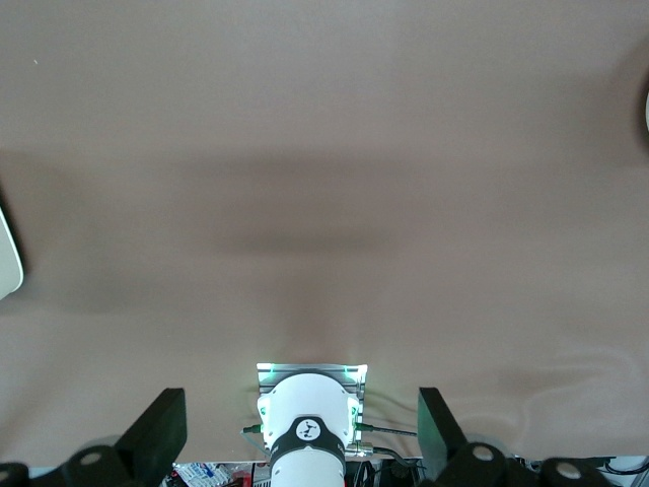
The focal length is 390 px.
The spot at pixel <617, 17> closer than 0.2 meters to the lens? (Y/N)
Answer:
N
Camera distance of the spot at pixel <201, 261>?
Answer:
It's about 59.4 centimeters away.
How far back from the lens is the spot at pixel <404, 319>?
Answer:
Roughly 65.7 centimeters.
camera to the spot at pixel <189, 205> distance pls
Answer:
About 55.5 centimeters.
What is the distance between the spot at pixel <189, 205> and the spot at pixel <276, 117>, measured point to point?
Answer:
Just about 17.6 centimeters.
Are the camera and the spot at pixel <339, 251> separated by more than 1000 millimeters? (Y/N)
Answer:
N
